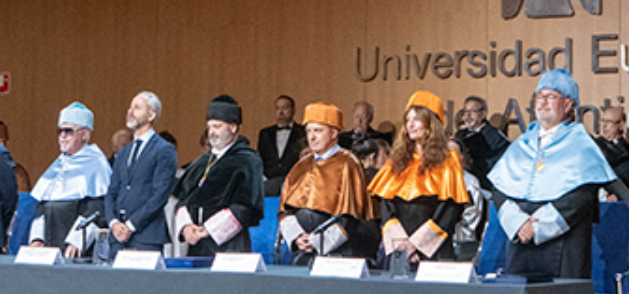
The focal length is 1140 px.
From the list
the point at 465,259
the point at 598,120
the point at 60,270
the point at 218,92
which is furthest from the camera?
the point at 218,92

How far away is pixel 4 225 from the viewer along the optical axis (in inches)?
297

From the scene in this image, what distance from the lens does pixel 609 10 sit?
1027cm

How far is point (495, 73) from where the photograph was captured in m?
10.6

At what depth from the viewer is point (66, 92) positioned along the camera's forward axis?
13086mm

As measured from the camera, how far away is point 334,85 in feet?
37.9

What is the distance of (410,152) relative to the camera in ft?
19.1

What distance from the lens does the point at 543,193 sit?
5.52 metres

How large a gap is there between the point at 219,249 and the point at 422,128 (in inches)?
57.4

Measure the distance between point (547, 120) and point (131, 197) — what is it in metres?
2.49

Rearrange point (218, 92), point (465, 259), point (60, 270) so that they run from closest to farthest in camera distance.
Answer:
1. point (60, 270)
2. point (465, 259)
3. point (218, 92)

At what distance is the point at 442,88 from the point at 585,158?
18.0 ft

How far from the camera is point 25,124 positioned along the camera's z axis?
13.3 metres

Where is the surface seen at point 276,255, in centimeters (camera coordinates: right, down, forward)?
(-24, 69, 724)

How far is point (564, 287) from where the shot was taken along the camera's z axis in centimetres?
492

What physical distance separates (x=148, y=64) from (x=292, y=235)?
6.73m

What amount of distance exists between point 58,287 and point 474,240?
3.54 meters

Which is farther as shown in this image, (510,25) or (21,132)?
(21,132)

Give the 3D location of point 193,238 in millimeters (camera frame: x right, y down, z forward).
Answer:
(-674, 512, 6337)

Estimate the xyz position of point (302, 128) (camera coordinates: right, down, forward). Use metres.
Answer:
(-0.11, -0.18, 10.74)

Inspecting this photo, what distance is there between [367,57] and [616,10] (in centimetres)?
249

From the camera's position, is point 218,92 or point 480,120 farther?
point 218,92
